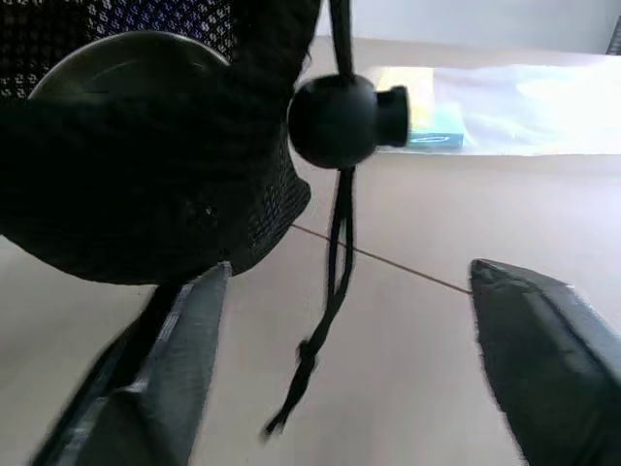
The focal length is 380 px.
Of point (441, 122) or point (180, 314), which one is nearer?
point (180, 314)

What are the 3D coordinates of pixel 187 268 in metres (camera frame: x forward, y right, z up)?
(0.089, -0.027, -0.008)

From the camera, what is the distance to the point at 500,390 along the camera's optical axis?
0.077 m

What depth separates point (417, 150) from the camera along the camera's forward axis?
272 mm

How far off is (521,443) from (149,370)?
66 mm

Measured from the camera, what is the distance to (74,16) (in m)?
0.146

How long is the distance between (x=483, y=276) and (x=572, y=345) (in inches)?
1.21

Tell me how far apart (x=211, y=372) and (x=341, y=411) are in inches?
1.92

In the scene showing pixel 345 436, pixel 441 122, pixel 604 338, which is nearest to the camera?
pixel 604 338

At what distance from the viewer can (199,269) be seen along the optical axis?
9.1cm

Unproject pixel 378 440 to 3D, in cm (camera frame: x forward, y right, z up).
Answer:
(11.1, 2.1, -6.0)

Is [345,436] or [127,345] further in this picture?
[345,436]

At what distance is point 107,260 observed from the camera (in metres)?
0.079

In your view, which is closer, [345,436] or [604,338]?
[604,338]

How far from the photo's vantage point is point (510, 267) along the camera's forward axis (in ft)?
0.286

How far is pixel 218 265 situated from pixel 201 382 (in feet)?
0.100

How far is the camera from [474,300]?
0.095 meters

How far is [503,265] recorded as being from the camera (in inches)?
3.47

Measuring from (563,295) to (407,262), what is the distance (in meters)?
0.109

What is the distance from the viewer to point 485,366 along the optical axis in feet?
0.278

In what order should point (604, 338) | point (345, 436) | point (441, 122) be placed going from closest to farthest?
point (604, 338)
point (345, 436)
point (441, 122)

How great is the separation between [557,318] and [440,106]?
27.0 centimetres

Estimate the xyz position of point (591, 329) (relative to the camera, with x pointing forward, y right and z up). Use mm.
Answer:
(62, 47, -16)
